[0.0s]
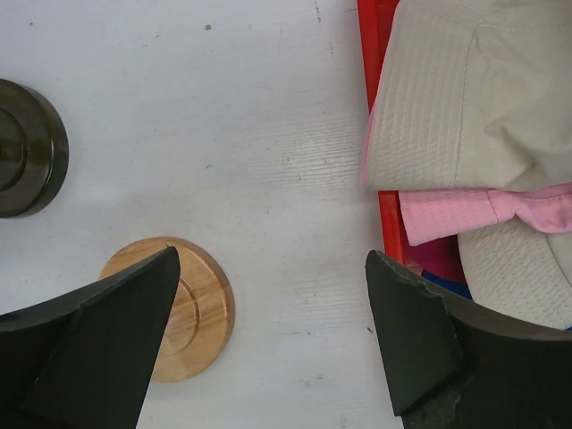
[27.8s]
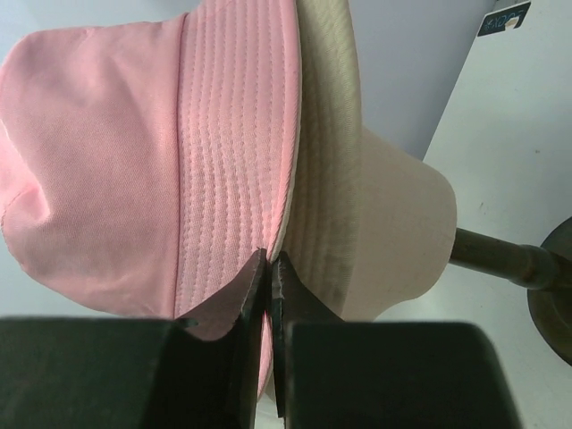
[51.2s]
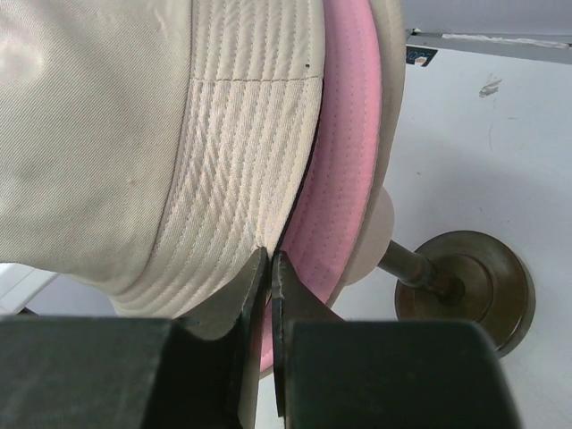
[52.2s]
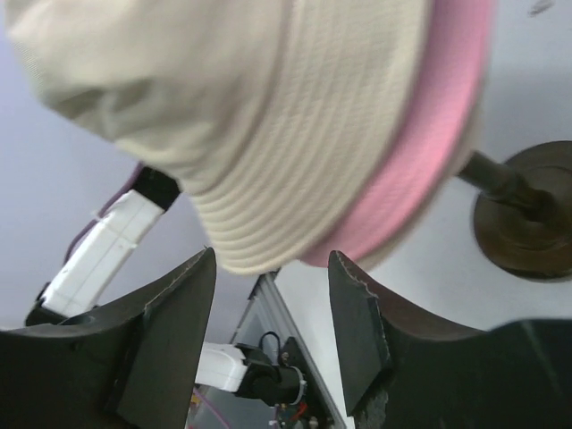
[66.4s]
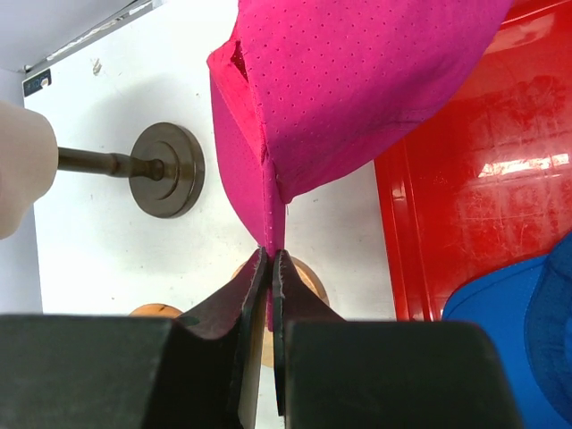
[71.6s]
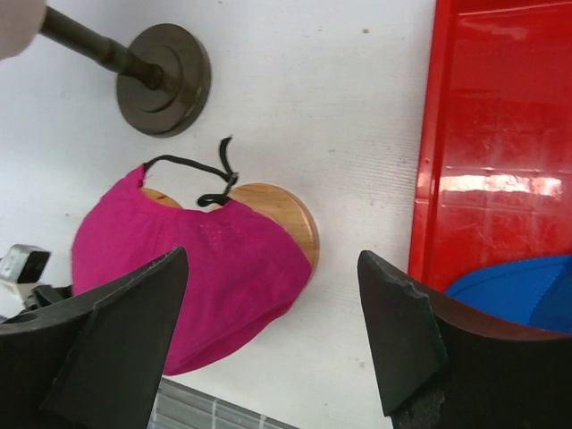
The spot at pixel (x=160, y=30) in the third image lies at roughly 16.4 cm from the camera.
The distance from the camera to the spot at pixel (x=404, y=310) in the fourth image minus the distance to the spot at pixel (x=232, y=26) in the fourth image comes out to -5.6 cm.
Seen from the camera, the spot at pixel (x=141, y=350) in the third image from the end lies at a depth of 7.3 cm.
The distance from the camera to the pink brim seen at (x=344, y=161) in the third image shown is 16.0 cm.
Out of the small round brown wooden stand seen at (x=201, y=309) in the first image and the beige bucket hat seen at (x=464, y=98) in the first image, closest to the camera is the beige bucket hat.
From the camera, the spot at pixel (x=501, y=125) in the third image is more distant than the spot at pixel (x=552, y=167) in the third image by 7.0 cm.
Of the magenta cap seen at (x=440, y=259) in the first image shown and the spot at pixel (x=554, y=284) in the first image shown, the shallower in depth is the spot at pixel (x=554, y=284) in the first image shown.
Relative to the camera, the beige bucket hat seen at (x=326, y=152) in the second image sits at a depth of 14.5 cm.
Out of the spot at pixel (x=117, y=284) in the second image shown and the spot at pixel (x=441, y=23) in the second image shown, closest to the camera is the spot at pixel (x=117, y=284) in the second image shown.
